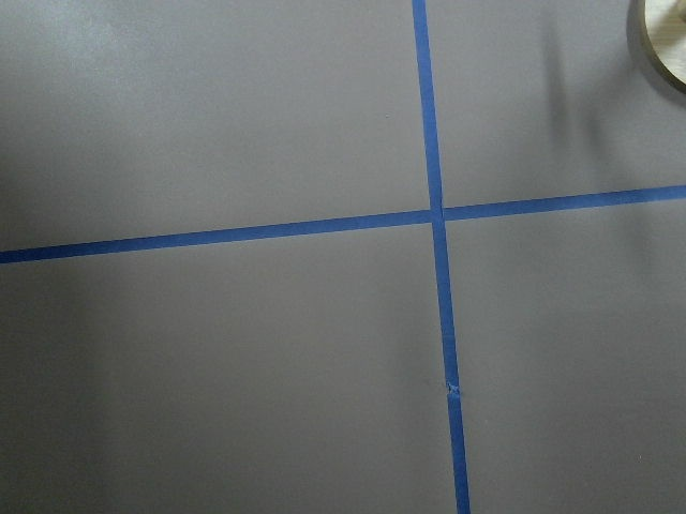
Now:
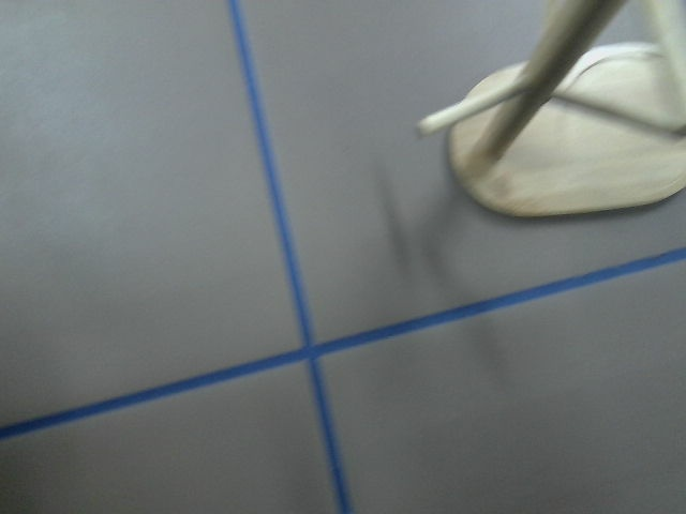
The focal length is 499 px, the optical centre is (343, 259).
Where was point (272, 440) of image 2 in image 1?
[382, 301]
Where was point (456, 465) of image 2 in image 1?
[576, 358]
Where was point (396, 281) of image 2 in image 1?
[547, 151]
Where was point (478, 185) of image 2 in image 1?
[666, 54]
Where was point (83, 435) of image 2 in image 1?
[183, 265]
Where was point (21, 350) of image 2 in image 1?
[126, 168]
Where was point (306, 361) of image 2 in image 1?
[430, 223]
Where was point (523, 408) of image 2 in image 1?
[663, 311]
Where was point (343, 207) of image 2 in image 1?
[500, 58]
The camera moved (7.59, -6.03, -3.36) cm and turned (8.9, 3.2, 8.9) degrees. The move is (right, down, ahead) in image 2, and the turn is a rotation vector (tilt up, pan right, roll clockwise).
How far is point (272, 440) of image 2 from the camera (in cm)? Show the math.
Same point in image 1: (382, 301)
Lens distortion: small
Without the rotation = (382, 301) rotated by (-8.9, -3.2, -8.9) degrees = (367, 376)
Disparity in x = 367 - 272 = 95 px
Pixels from centre = 367 - 343 = 24 px
Depth = (focal length × move right - pixels from centre × move ahead) / disparity = (499 × 7.59 - 24 × (-3.36)) / 95 = (3787.41 - (-80.64)) / 95 = 3868.05 / 95 = 40.7 cm
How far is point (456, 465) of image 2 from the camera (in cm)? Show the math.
Same point in image 1: (576, 358)
Lens distortion: small
Without the rotation = (576, 358) rotated by (-8.9, -3.2, -8.9) degrees = (570, 401)
Disparity in x = 570 - 456 = 114 px
Pixels from centre = 570 - 343 = 227 px
Depth = (focal length × move right - pixels from centre × move ahead) / disparity = (499 × 7.59 - 227 × (-3.36)) / 114 = (3787.41 - (-762.72)) / 114 = 4550.13 / 114 = 39.9 cm
